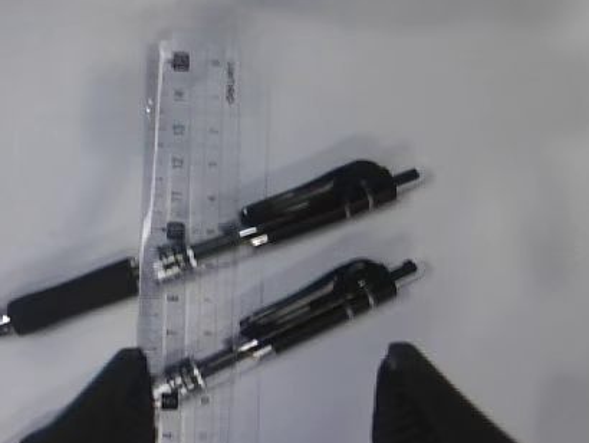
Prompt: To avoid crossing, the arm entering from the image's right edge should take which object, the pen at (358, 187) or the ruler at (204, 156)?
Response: the pen

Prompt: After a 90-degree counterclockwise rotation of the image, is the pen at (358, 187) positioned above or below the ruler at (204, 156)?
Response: above

